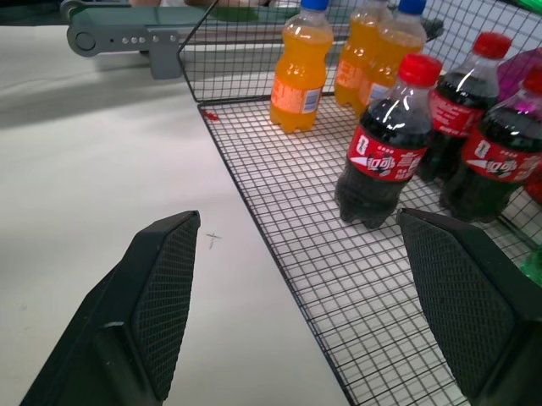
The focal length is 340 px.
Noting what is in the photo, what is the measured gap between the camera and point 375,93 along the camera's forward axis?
16.47 inches

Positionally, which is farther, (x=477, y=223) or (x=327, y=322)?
(x=477, y=223)

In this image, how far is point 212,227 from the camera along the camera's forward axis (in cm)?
30.1

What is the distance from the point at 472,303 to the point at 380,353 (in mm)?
195

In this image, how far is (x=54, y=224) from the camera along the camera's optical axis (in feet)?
0.919

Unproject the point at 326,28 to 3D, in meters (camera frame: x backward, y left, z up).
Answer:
(-0.362, -0.064, 0.190)

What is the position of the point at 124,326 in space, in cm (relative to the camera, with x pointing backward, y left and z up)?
(-5.7, 2.5, -2.2)

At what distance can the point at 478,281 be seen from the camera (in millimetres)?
66

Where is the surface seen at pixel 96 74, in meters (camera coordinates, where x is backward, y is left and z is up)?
(-0.480, 0.250, 0.186)

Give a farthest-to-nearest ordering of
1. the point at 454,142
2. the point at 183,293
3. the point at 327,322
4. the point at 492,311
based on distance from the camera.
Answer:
the point at 454,142 > the point at 327,322 > the point at 183,293 > the point at 492,311

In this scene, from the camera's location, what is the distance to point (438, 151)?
0.359 metres

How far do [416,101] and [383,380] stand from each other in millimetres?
205

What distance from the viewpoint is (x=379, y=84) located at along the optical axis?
1.349ft

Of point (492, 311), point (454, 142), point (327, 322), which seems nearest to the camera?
point (492, 311)

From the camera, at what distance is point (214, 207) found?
320mm

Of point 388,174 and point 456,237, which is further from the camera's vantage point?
point 388,174

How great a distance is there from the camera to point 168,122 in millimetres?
417

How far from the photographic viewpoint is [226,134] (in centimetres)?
41.5

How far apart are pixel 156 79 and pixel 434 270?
49.2 cm

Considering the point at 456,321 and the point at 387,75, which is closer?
the point at 456,321

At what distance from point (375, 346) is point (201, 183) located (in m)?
0.217

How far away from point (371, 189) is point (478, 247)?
23.3 centimetres

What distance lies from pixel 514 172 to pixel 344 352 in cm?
22.3
